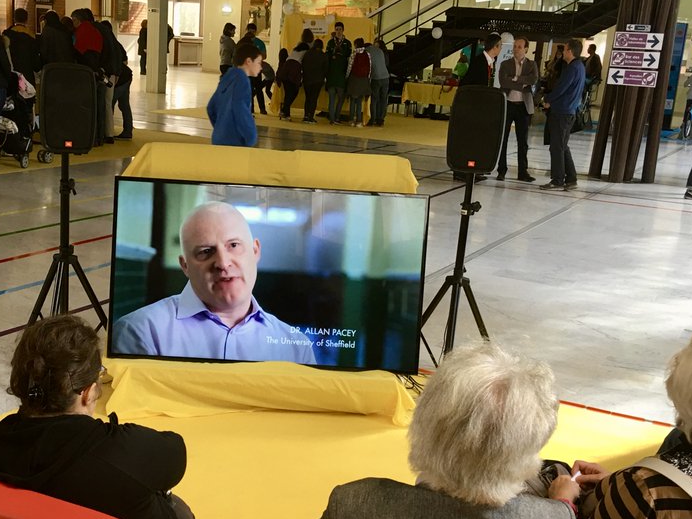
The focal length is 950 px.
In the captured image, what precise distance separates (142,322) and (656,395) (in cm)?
248

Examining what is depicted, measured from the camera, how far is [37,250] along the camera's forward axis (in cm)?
651

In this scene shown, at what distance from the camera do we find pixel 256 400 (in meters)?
3.86

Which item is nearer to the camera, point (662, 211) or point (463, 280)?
point (463, 280)

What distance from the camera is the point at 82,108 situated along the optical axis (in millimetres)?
4224

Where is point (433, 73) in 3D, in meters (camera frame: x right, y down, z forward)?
(1.79, -3.82, 20.08)

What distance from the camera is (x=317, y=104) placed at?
17.4 m

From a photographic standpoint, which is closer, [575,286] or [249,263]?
[249,263]

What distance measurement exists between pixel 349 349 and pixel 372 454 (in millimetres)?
521

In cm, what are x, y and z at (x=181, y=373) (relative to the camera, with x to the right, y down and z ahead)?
(-67, 46, 380)

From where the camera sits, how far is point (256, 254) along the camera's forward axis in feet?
12.7

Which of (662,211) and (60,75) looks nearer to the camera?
(60,75)

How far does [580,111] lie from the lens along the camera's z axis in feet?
59.0

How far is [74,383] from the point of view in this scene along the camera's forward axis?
6.02ft

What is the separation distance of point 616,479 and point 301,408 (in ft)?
6.73

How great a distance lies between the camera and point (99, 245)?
685 cm

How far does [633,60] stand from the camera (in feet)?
35.9

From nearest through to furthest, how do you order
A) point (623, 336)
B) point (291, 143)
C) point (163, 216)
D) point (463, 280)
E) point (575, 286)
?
point (163, 216), point (463, 280), point (623, 336), point (575, 286), point (291, 143)

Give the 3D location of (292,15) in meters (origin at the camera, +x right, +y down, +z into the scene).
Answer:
(-1.08, -4.84, 19.27)

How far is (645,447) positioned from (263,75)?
1382 centimetres

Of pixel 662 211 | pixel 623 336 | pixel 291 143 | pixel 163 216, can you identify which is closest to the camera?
pixel 163 216

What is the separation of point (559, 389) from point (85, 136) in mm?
2502

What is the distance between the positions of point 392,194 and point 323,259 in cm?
38
